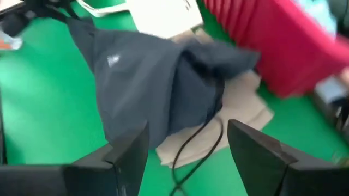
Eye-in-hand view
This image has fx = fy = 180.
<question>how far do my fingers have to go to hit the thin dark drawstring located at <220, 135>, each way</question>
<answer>The arm brings its fingertips to the thin dark drawstring located at <220, 135> by translating the gripper 92 millimetres to the right, 161 millimetres down and 244 millimetres forward.</answer>
